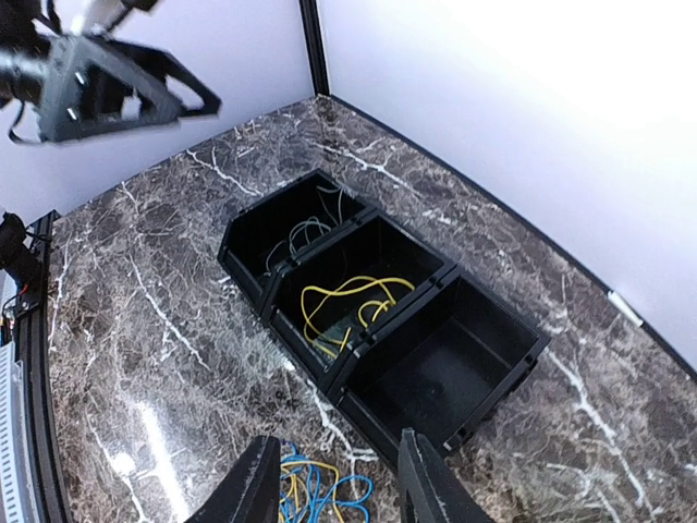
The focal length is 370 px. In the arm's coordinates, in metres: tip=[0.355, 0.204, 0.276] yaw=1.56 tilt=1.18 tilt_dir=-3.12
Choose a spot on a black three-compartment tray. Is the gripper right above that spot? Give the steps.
Black three-compartment tray: at (427, 364)
Spot straight below the gripper: (363, 510)
Offset right in the picture ~ 0.071 m
Offset up in the picture ~ 0.148 m
Picture right, in the arm's axes = (cos(yaw), sin(yaw)) = (cos(1.56), sin(1.56)) = (0.011, 1.000)
Picture up, in the arm's axes = (-sin(yaw), cos(yaw)) = (-1.000, 0.011)
Move = offset right * picture right + offset up * picture up = 0.071 * (0.011, 1.000) + 0.148 * (-1.000, 0.011) = (-0.147, 0.073) m
Goal = tip + move = (0.355, 0.204) + (-0.147, 0.073) = (0.208, 0.277) m
Distance to move = sqrt((-0.147)**2 + 0.073**2) = 0.164 m
Lined up (within 0.02 m)? 0.164 >= 0.02, so no
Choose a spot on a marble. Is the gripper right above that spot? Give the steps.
Marble: at (168, 373)
Spot straight below the gripper: (363, 510)
Offset right in the picture ~ -0.230 m
Offset up in the picture ~ 0.146 m
Picture right, in the arm's axes = (cos(yaw), sin(yaw)) = (cos(1.56), sin(1.56)) = (0.011, 1.000)
Picture up, in the arm's axes = (-sin(yaw), cos(yaw)) = (-1.000, 0.011)
Move = offset right * picture right + offset up * picture up = -0.230 * (0.011, 1.000) + 0.146 * (-1.000, 0.011) = (-0.149, -0.228) m
Goal = tip + move = (0.355, 0.204) + (-0.149, -0.228) = (0.206, -0.024) m
Distance to move = sqrt((-0.149)**2 + (-0.228)**2) = 0.272 m
Lined up (within 0.02 m)? 0.272 >= 0.02, so no
